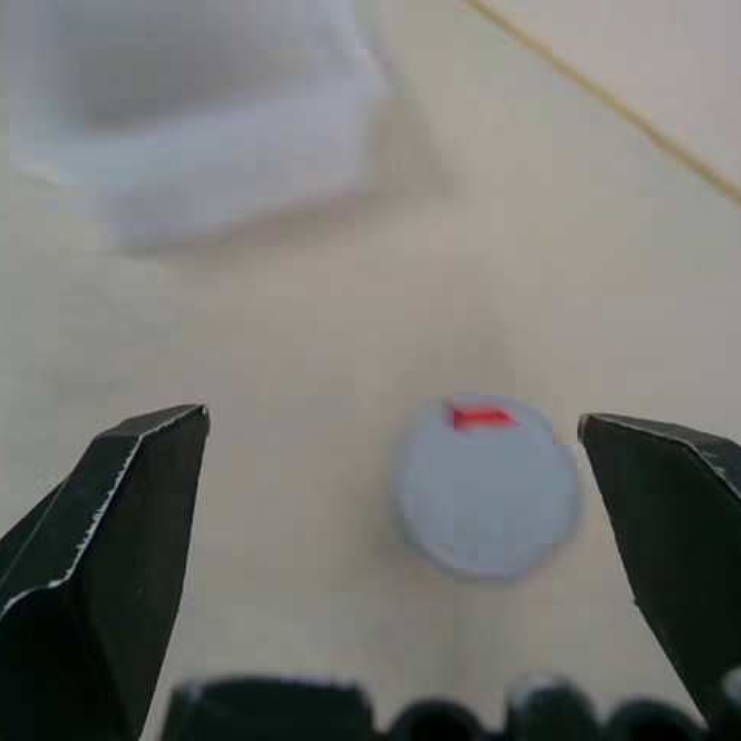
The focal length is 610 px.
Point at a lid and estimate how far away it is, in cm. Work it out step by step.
Pixel: (485, 487)
Edge pixels: (486, 395), (486, 578)
Apparent size = 578 - 395 = 183 px
Actual size ~ 5.1 cm
Depth = focal length * actual size / apparent size = 610 * 5.1 / 183 = 17.0 cm
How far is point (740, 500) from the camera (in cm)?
6.6
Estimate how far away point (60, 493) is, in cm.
6.6
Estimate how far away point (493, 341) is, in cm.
18.6
